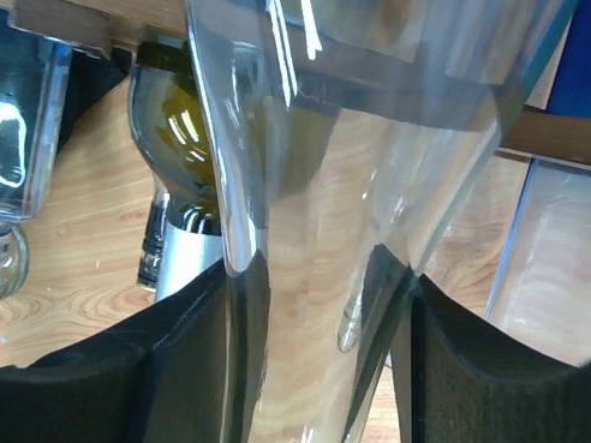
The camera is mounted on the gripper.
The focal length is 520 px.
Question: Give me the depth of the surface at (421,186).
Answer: The camera is 90 mm from the surface at (421,186).

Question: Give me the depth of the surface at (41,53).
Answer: The camera is 263 mm from the surface at (41,53).

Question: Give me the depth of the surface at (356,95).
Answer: The camera is 85 mm from the surface at (356,95).

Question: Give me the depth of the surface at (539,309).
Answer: The camera is 160 mm from the surface at (539,309).

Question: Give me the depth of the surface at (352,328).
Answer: The camera is 103 mm from the surface at (352,328).

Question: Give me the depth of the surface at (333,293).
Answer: The camera is 100 mm from the surface at (333,293).

